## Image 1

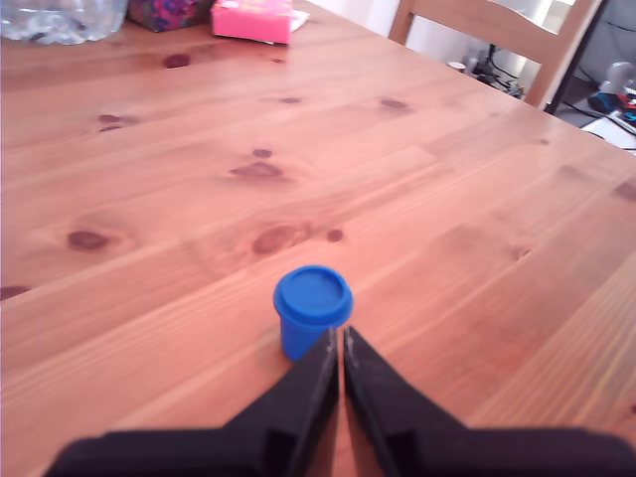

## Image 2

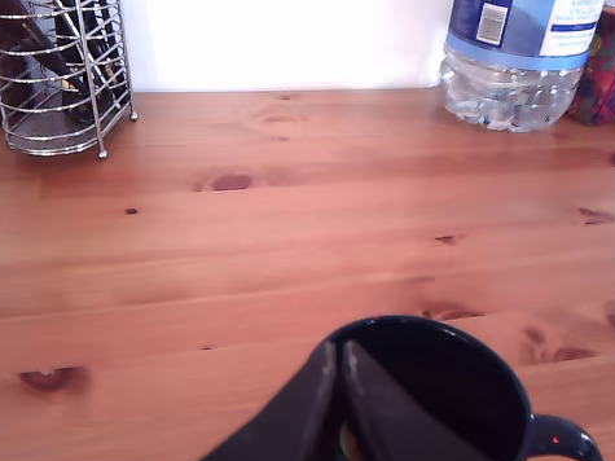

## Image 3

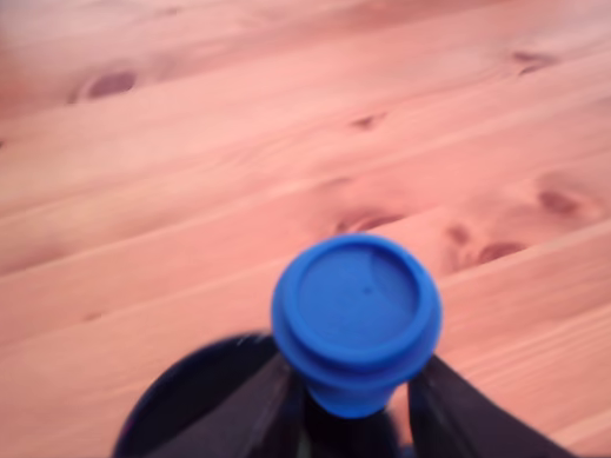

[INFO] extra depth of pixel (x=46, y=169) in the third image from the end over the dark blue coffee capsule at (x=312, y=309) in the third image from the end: 0.12 m
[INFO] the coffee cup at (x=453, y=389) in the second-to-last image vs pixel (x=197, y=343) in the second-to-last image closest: the coffee cup at (x=453, y=389) in the second-to-last image
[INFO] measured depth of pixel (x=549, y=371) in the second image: 0.36 m
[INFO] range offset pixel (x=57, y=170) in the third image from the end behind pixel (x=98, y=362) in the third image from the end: 0.10 m
